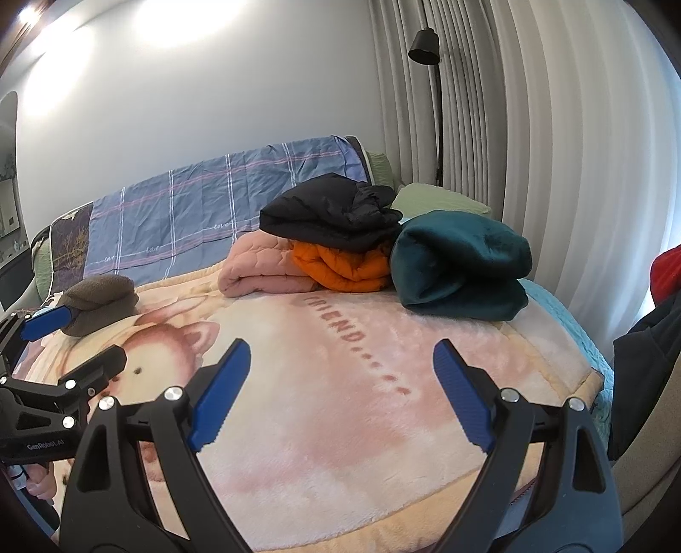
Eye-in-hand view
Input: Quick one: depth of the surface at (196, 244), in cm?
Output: I'd say 97.5 centimetres.
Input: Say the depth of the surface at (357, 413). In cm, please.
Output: 23.9 centimetres, roughly.
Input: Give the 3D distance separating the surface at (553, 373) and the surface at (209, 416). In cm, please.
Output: About 37.5 centimetres, straight-line.
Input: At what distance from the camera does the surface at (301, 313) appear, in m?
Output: Around 0.423 metres.
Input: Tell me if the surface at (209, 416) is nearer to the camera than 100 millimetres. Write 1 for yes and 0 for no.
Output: 1
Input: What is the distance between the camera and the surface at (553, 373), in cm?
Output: The surface at (553, 373) sits about 23.9 centimetres away.
